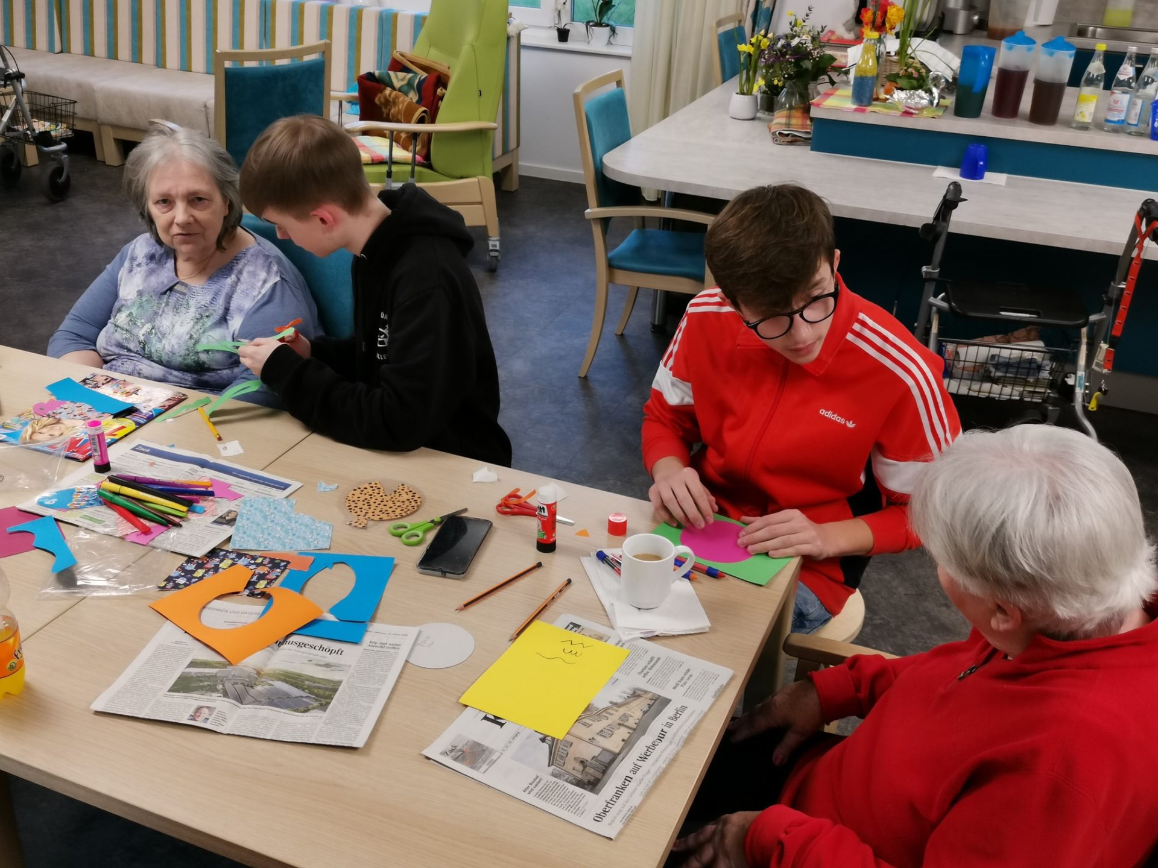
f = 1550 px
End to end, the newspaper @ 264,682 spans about 39 centimetres.
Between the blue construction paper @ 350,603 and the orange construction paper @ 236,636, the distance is 16 centimetres.
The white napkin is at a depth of 211 centimetres.
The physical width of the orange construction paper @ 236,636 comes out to 13 centimetres.
